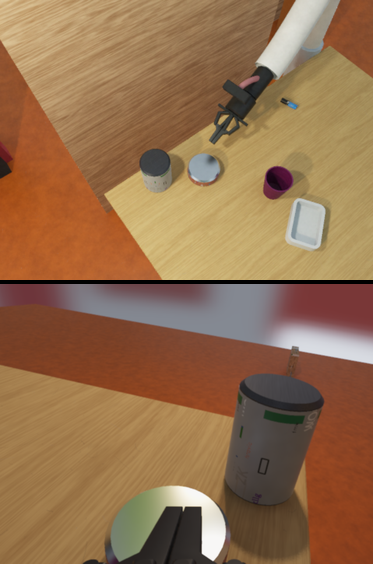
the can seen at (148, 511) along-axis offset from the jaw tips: 7 centimetres.
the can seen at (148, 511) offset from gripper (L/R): 4 centimetres left.
